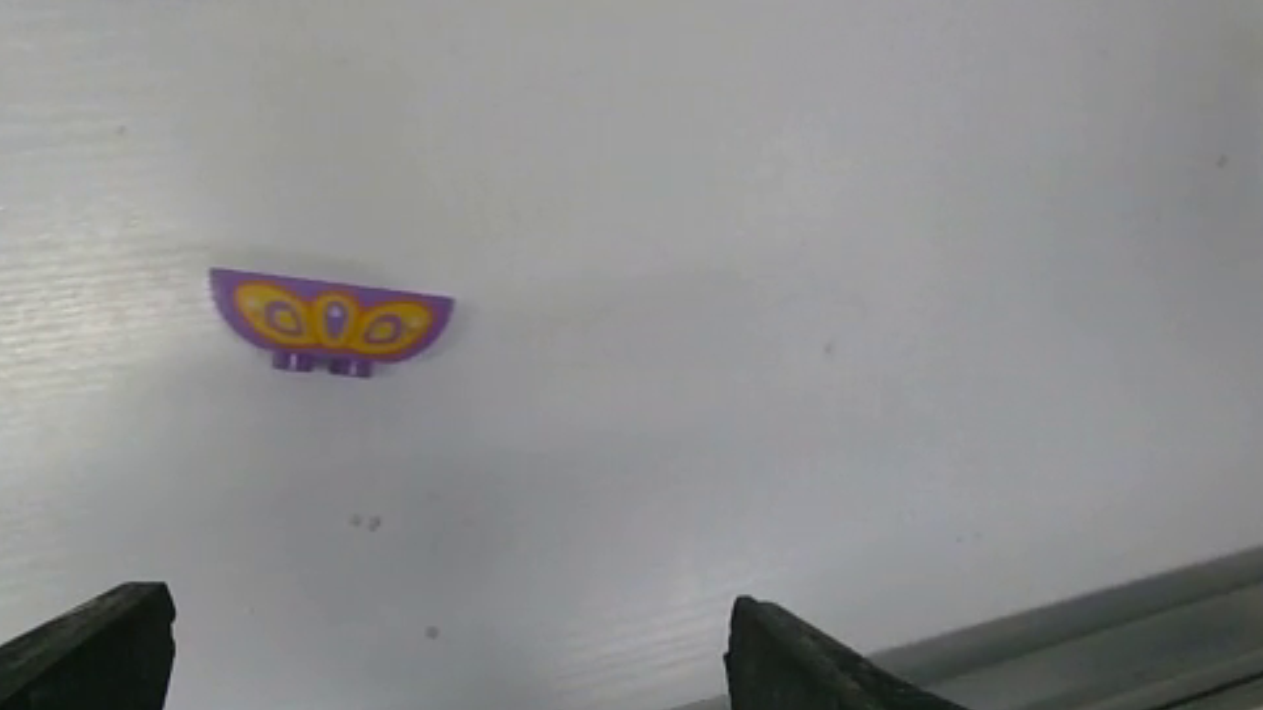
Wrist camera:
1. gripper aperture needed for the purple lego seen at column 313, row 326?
It measures about 2.1 centimeters.
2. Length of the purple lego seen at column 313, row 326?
My estimate is 5.4 centimeters.
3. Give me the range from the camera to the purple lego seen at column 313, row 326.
Close to 26.4 centimeters.
